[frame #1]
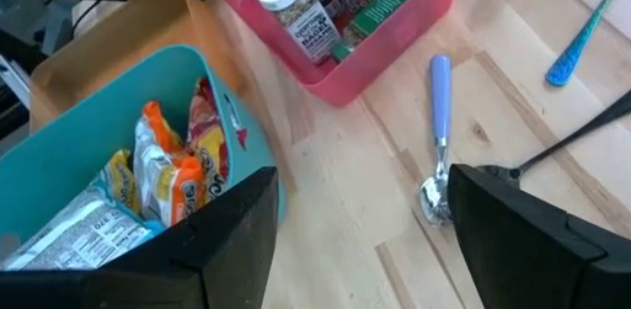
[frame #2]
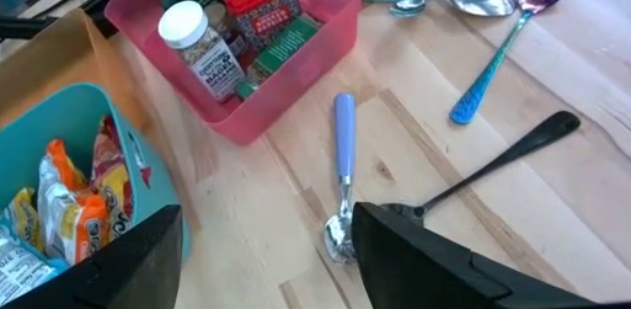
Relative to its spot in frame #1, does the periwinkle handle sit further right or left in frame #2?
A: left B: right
A
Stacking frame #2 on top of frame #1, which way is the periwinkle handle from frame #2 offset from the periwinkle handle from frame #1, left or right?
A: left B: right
A
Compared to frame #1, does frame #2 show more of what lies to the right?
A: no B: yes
B
